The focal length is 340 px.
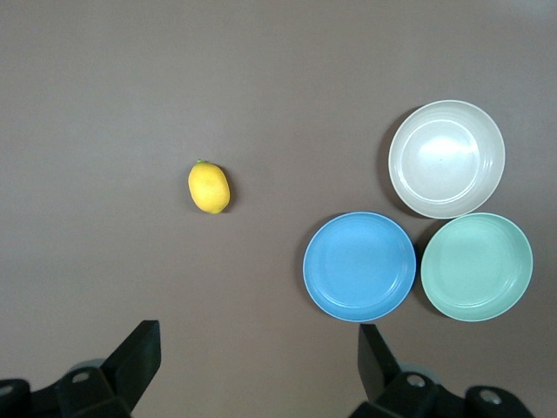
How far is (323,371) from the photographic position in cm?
63.7

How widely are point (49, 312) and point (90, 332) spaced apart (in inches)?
3.26

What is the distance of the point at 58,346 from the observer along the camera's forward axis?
2.060 feet

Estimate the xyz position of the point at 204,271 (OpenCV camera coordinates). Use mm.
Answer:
(-138, 106, 611)

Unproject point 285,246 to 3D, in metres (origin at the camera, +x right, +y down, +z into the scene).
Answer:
(0.008, 0.059, 0.605)

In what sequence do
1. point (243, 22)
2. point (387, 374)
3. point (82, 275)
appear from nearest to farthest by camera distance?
point (387, 374)
point (243, 22)
point (82, 275)

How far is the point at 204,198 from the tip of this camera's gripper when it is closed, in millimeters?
397

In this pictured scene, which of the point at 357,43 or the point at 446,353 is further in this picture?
the point at 446,353

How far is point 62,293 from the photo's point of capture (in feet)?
2.016

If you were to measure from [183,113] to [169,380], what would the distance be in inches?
19.53

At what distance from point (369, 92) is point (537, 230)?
0.390m

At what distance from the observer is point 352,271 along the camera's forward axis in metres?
0.605

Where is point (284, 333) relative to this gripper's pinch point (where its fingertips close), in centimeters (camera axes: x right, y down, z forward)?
(1.6, 16.3, 46.3)

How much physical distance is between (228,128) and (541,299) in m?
0.648

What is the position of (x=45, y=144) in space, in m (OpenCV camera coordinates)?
(-0.408, -0.119, 0.578)

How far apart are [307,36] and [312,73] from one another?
0.061m

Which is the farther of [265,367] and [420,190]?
[265,367]

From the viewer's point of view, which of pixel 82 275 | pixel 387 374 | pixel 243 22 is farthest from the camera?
pixel 82 275

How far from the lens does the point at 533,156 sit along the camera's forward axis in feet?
1.914

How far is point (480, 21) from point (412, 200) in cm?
31.6

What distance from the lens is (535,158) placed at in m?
0.584

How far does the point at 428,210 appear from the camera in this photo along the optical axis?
58.0 cm

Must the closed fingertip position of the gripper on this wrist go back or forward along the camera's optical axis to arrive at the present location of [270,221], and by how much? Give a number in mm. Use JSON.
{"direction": "forward", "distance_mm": 435}

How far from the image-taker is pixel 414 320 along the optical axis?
622mm

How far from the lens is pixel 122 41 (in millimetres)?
557

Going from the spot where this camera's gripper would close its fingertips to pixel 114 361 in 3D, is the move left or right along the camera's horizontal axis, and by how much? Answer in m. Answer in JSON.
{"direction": "left", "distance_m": 0.047}

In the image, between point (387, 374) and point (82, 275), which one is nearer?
point (387, 374)
